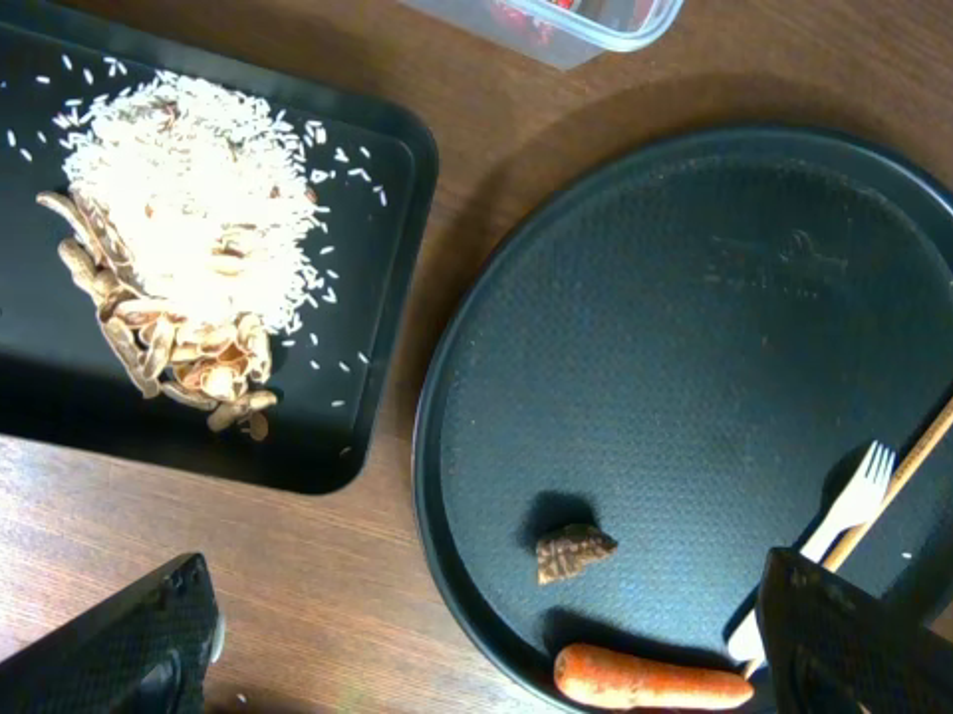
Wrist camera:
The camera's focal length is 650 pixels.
[request] If grasping right here misses the fork seen at column 858, row 504, should the retry be further to the left or right in the camera view? Answer in JSON.
[reply] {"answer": "right"}
[request] From the wrist camera's view, on which side of the gripper, left or right, could another object sit while sharing the fork seen at column 858, row 504's side? Answer in JSON.
[reply] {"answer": "right"}
[request] Suppose someone pokes the black tray seen at column 731, row 318 so it slides right in the picture; does it go away from the centre or toward the centre of the frame? Answer in JSON.
[reply] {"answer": "away from the centre"}
[request] Of two statements, 'the black tray seen at column 731, row 318 is left of the centre' and 'the black tray seen at column 731, row 318 is right of the centre', which is true, the second or the first? Answer in JSON.
[reply] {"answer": "the second"}
